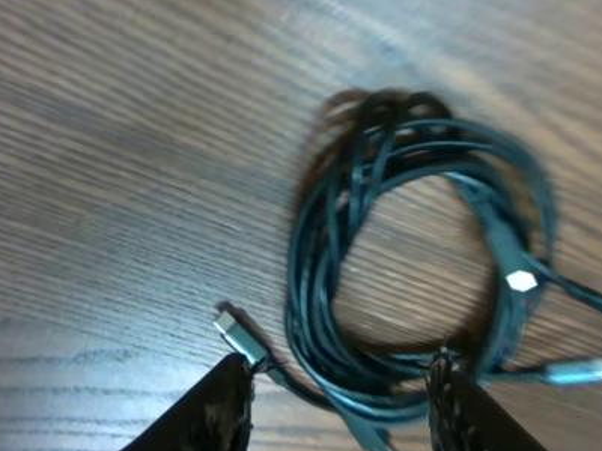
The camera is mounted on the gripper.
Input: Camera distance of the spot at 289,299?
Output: The spot at 289,299 sits about 21.1 centimetres away.
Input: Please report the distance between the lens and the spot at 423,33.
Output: About 18.4 centimetres from the camera.
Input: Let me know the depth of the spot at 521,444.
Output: Roughly 6.0 centimetres.
